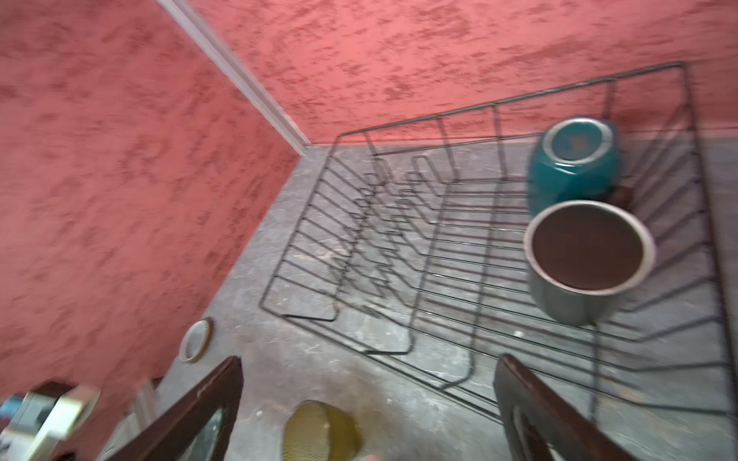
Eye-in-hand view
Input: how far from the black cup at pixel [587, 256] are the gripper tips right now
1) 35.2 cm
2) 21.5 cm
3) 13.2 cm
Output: 2)
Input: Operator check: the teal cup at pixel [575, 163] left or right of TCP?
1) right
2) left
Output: 1)
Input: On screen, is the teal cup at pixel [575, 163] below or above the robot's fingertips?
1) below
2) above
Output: 2)
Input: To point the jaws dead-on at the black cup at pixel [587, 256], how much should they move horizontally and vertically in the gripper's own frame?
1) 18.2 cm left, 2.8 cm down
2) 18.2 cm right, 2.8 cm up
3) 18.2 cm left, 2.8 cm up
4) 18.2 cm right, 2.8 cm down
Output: 4)
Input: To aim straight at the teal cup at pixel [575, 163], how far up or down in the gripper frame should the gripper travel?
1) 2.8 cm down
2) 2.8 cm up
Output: 2)
